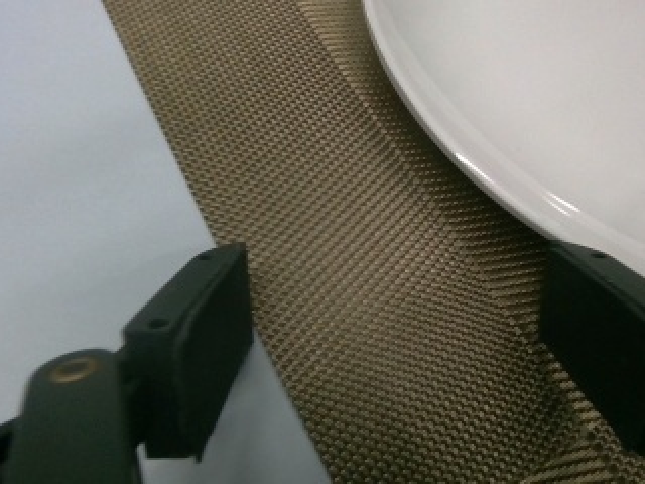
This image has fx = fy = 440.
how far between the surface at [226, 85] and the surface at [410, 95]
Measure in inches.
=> approximately 2.3 inches
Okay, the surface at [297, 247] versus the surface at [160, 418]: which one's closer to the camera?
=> the surface at [160, 418]
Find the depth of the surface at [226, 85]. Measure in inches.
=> approximately 5.2 inches
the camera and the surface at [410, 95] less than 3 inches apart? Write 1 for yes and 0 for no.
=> 0
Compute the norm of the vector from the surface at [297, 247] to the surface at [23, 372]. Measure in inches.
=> approximately 2.7 inches
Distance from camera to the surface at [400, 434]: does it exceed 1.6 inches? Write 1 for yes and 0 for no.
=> 1
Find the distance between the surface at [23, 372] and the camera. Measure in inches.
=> approximately 4.1 inches
